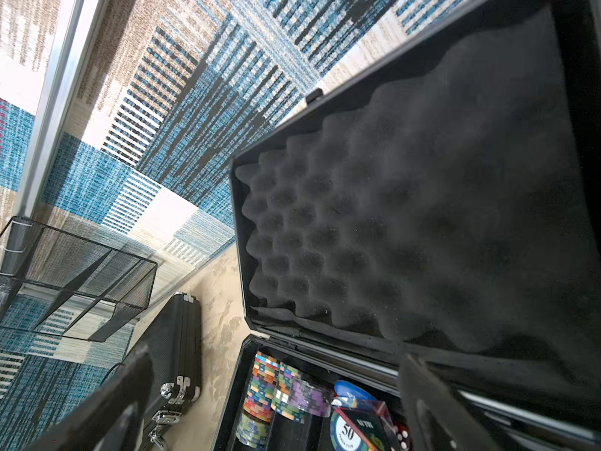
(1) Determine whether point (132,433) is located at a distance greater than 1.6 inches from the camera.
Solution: yep
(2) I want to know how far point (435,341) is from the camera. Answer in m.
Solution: 0.191 metres
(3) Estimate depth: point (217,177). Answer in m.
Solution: 0.496 metres
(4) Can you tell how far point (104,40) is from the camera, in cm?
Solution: 31.7 centimetres
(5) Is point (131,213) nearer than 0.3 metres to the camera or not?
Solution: nope
